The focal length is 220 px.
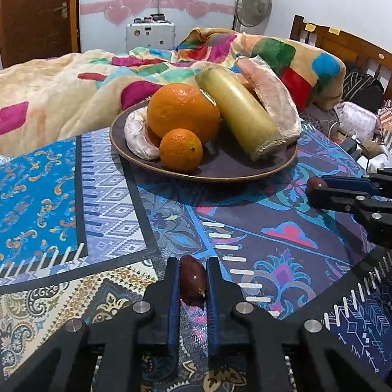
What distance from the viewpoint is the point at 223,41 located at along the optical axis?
71.7 cm

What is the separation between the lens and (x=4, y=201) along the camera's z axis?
0.154m

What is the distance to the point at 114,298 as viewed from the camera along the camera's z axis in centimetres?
11.0

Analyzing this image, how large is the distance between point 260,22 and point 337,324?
202.5 cm

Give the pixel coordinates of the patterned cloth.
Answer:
(30, 199)

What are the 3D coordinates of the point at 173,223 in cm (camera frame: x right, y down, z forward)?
(-1.5, 1.9, 15.2)

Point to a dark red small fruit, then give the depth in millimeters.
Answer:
(192, 280), 114 millimeters

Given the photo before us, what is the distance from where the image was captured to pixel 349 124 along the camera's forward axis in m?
0.736

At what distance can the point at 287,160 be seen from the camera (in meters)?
0.182

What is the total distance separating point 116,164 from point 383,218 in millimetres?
213

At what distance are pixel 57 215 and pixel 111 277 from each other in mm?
74

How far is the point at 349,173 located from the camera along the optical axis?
21.6cm

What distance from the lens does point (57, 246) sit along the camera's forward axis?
0.131 m

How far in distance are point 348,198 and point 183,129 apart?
137mm

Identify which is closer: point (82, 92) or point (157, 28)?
point (82, 92)

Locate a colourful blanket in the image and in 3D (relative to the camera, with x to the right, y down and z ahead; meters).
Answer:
(48, 89), at (-0.337, -0.250, 0.390)

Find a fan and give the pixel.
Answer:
[253, 3]

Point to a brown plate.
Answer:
(230, 172)

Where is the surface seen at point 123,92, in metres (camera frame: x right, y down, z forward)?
(-0.135, -0.196, 0.372)

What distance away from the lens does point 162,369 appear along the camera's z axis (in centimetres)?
8.4

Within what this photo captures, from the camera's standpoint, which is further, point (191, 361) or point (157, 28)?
point (157, 28)

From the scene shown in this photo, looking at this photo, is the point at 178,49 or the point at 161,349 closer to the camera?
the point at 161,349
